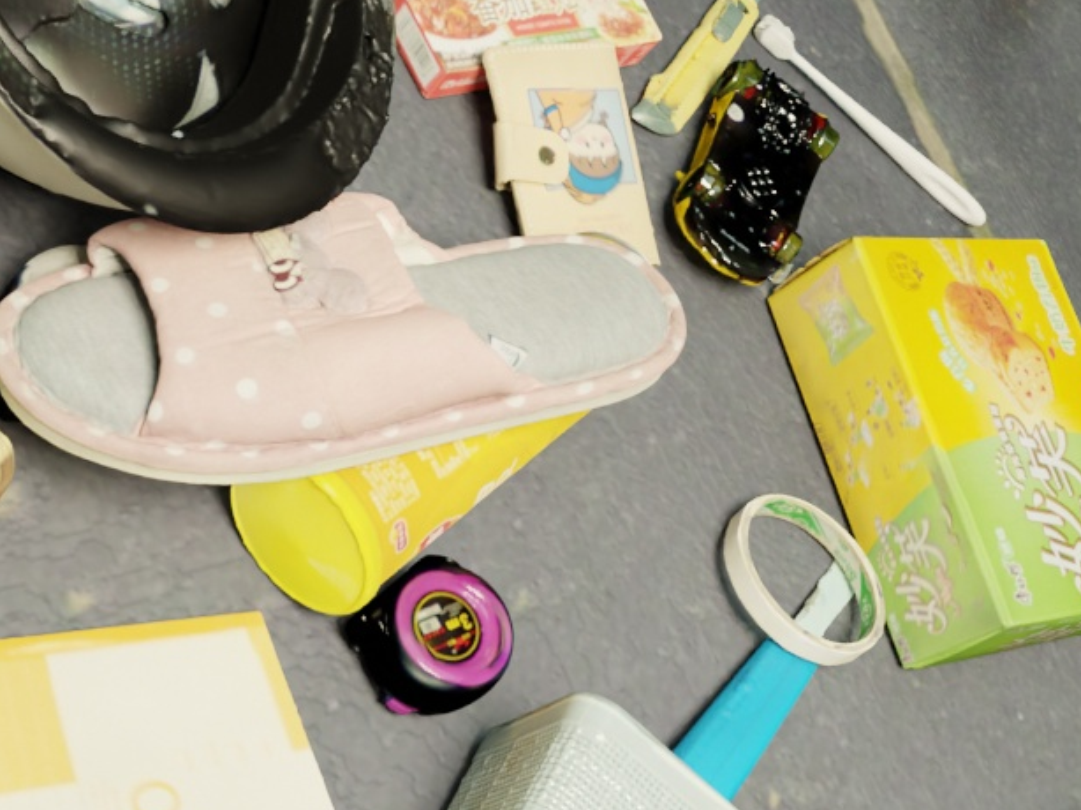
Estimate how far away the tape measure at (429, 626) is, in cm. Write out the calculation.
Edges: (372, 686), (499, 594)
Physical size parallel to the image plane ≈ 6.1 cm
Size in the image = √((499 − 372)² + (686 − 594)²) = 157 px
Focal length ≈ 1620 px
Distance = focal length × physical size / size in the image = 1620 × 6.1 / 157 = 62.9 cm
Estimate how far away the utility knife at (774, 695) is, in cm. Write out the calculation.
Edges: (852, 588), (698, 776)
Physical size parallel to the image plane ≈ 10.9 cm
Size in the image = √((852 − 698)² + (776 − 588)²) = 243 px
Distance = focal length × physical size / size in the image = 1620 × 10.9 / 243 = 72.7 cm
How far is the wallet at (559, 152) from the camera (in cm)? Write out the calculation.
Edges: (603, 41), (653, 262)
Physical size parallel to the image plane ≈ 11.0 cm
Size in the image = √((653 − 603)² + (262 − 41)²) = 227 px
Distance = focal length × physical size / size in the image = 1620 × 11.0 / 227 = 78.5 cm
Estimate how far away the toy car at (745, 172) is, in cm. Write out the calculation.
Edges: (791, 84), (716, 273)
Physical size parallel to the image plane ≈ 10.6 cm
Size in the image = √((791 − 716)² + (273 − 84)²) = 203 px
Distance = focal length × physical size / size in the image = 1620 × 10.6 / 203 = 84.6 cm
